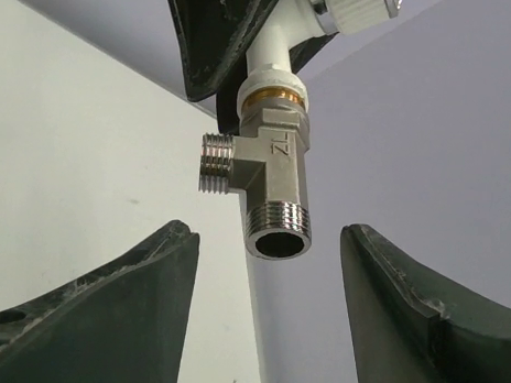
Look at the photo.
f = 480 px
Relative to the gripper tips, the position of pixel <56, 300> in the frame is lower.
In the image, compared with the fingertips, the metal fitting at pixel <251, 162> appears higher.
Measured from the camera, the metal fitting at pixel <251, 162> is 0.160 meters away.
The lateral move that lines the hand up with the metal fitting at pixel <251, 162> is 0.006 meters left.
